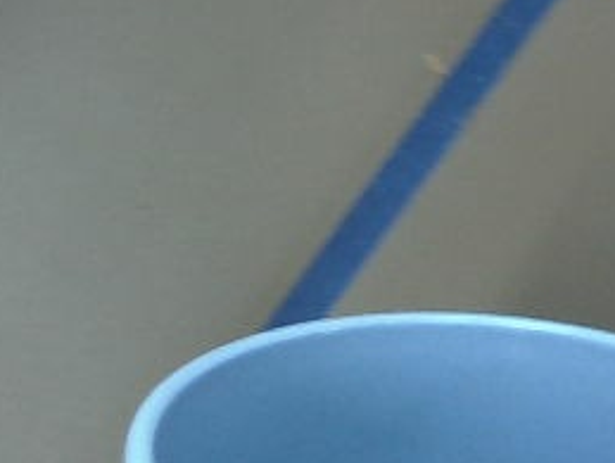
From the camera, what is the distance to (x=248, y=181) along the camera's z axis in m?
0.251

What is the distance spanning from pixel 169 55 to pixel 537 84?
8.4cm

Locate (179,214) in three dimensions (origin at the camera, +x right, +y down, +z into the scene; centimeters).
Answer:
(-2.9, -0.4, 25.2)

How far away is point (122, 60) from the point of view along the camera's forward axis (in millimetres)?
250

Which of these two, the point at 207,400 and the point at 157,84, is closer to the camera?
the point at 207,400

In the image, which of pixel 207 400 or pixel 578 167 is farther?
pixel 578 167

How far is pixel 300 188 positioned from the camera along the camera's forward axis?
0.824 ft

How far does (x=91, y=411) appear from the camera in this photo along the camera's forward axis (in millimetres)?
255

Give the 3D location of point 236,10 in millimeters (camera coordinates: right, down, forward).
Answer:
(-16, -50, 249)

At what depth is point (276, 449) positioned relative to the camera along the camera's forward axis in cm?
15.9

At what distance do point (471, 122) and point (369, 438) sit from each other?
0.107 m

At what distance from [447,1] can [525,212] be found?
0.052 m

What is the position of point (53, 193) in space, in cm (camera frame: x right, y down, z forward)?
(-5.7, -0.9, 25.2)

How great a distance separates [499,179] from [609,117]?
0.095 ft

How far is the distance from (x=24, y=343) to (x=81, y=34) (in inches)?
2.77

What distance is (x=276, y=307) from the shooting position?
253 millimetres

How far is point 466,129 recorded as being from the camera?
25.0 centimetres

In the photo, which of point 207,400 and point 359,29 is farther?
point 359,29

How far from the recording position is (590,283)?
0.251 meters

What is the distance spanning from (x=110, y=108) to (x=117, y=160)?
1.2 centimetres

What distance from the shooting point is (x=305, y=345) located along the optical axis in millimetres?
164
